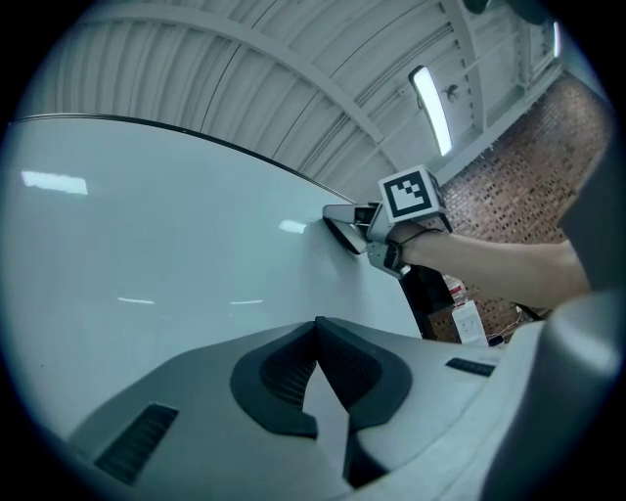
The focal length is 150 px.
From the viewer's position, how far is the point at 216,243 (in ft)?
0.488

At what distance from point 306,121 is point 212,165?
142.8 centimetres

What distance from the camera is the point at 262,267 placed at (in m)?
0.172

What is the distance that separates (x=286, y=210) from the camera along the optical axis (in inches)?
10.11

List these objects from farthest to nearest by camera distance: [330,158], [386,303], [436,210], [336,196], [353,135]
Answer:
[330,158], [353,135], [336,196], [386,303], [436,210]

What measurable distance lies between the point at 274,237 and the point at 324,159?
170.5cm

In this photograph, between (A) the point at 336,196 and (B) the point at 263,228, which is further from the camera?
(A) the point at 336,196

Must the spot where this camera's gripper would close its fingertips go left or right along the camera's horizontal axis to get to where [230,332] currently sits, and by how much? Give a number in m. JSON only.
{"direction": "left", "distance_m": 0.084}

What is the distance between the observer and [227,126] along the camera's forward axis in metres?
0.975

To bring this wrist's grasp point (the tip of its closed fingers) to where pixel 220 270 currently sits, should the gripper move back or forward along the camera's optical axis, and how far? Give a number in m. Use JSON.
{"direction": "forward", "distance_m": 0.028}

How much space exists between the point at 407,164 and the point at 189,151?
2.588 m

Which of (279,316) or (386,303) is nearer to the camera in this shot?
(279,316)

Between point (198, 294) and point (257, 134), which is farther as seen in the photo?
point (257, 134)

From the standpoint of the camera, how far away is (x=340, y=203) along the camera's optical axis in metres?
0.446

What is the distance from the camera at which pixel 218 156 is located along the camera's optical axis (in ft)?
0.706

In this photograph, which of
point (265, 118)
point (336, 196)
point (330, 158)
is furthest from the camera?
point (330, 158)

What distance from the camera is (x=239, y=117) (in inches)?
37.39

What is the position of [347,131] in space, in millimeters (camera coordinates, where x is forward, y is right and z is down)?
(1329, 356, -1233)

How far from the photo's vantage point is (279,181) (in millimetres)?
293

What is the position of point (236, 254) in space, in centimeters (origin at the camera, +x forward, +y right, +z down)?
(15.8, -8.9, 0.9)

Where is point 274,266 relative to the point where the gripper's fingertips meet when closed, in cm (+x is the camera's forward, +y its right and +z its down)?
(7.3, -5.8, -2.8)

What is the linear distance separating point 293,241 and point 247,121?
1.449m

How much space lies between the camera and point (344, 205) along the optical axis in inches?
9.36

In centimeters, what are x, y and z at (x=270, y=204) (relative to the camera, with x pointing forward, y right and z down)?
(24.0, -7.4, -7.3)

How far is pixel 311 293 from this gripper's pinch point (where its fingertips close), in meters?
0.088

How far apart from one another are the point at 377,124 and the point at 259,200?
72.31 inches

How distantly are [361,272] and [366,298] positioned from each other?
2.36 inches
